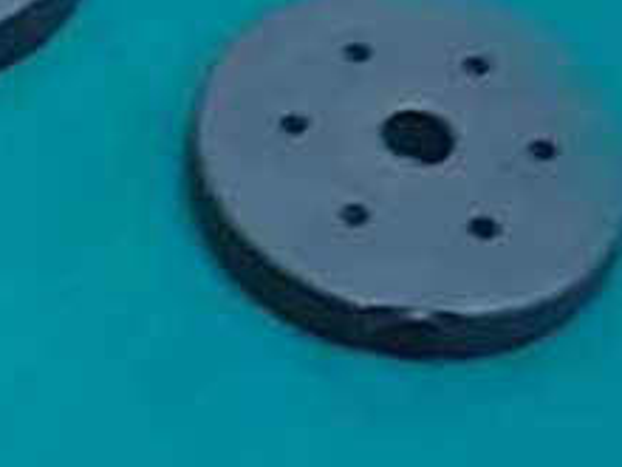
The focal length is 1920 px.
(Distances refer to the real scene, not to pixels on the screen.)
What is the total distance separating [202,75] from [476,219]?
123mm

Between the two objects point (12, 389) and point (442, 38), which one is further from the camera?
point (442, 38)

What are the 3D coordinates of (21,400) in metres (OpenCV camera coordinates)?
(-0.105, 0.060, 0.688)

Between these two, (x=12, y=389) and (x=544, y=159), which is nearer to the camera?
(x=12, y=389)

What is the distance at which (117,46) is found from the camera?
78.4 cm

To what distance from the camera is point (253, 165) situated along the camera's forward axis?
74.3cm

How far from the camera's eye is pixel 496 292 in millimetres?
716

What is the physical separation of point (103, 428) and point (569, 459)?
170 mm

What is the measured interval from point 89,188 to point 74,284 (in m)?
0.044

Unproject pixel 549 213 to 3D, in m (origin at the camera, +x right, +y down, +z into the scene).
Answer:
(0.092, -0.008, 0.746)

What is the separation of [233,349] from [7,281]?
0.293ft

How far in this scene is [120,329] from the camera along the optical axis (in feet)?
2.332

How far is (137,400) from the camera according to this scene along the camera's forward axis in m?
0.694

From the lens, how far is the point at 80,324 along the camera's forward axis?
711 mm

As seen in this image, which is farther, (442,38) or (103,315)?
(442,38)

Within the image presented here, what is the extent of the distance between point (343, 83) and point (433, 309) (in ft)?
0.380

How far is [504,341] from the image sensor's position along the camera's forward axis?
0.725 metres

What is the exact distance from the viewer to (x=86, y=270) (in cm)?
72.5

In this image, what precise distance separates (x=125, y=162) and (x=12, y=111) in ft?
0.174

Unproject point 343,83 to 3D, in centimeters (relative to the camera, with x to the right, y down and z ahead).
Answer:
(1.3, -6.1, 78.0)

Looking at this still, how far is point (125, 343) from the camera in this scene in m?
0.707
